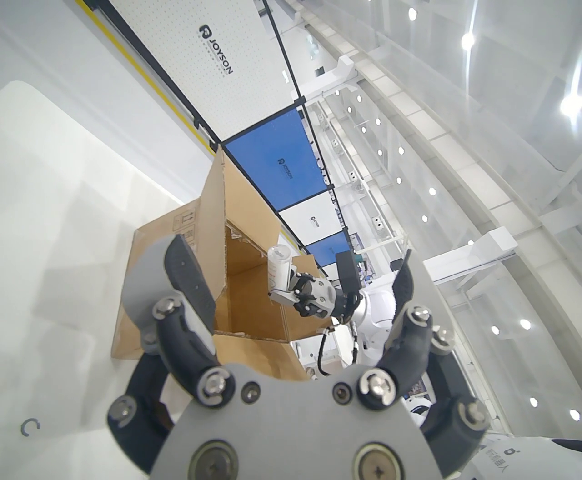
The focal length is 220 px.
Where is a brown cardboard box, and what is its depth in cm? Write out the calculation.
Pixel: (239, 240)
Edges: (175, 210), (301, 338)
Span in the image = sqrt((301 - 175)^2 + (338 - 210)^2) = 180 px
True span: about 39.7 cm
Depth = focal length * true span / span in the image = 220 * 39.7 / 180 = 48.5 cm
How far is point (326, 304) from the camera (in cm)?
39.7
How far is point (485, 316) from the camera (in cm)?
566.9
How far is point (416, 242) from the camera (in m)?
6.53
